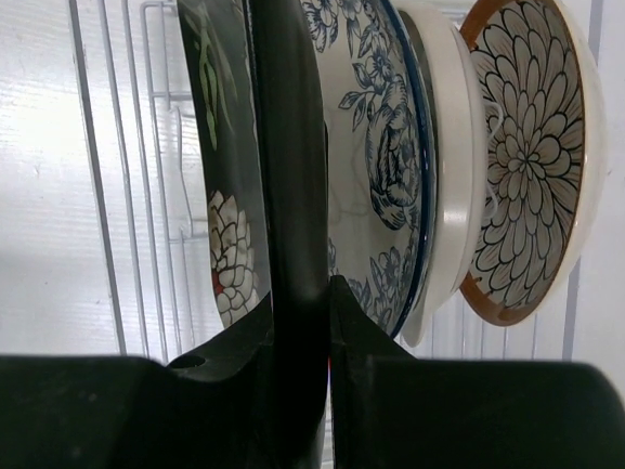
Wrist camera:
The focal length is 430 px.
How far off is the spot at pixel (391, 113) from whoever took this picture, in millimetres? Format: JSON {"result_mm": 185}
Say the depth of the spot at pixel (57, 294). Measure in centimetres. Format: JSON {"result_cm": 35.1}
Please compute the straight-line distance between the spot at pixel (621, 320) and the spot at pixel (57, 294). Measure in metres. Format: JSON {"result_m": 0.547}
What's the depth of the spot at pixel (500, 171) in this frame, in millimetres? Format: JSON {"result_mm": 298}
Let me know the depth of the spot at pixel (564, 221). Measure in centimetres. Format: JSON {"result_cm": 22.5}
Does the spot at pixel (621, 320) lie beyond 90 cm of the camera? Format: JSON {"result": false}
